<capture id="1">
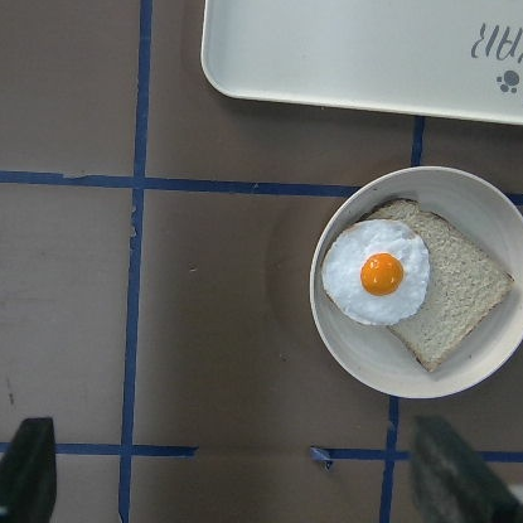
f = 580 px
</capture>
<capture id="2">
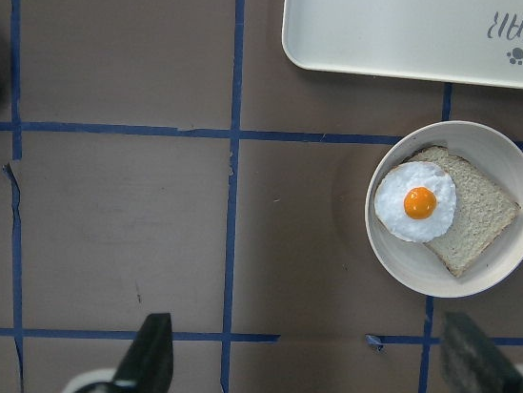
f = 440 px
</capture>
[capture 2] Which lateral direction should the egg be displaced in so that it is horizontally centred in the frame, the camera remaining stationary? left
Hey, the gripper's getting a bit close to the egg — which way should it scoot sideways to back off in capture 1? left
